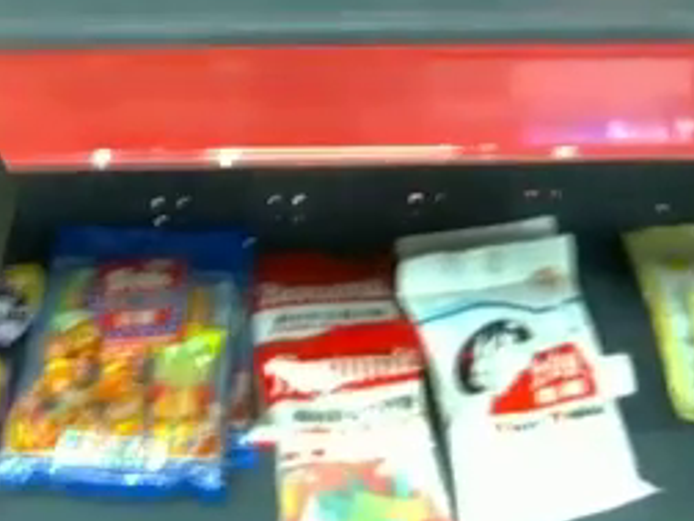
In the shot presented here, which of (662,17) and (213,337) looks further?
(213,337)

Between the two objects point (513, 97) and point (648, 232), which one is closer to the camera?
point (513, 97)

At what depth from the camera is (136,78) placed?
0.996 feet

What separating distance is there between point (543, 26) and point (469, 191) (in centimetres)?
46.3

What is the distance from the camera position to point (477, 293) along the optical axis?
2.327 feet

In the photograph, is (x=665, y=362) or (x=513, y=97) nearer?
(x=513, y=97)

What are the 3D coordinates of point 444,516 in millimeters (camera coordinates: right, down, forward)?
(66, 177, 633)

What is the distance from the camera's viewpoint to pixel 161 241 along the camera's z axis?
0.754 m

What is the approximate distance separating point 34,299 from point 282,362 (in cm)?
21.9

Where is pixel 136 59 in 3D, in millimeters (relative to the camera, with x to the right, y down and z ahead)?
(-72, -68, 302)

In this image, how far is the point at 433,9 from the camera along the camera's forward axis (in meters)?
0.321

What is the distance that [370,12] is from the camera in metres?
0.319

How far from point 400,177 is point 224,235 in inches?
6.17

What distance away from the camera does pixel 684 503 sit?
659mm

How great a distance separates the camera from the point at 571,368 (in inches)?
26.78

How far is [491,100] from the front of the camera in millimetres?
318

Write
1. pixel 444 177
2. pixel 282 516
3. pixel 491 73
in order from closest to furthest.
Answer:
pixel 491 73 → pixel 282 516 → pixel 444 177

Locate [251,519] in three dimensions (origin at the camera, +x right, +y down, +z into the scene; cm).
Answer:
(-6.7, 18.0, 62.8)

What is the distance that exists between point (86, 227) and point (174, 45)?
1.608 ft

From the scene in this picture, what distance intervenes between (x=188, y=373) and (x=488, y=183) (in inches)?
11.72

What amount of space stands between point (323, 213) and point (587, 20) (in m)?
0.476

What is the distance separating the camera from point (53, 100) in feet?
1.000

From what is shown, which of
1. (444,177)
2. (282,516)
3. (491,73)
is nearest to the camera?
(491,73)
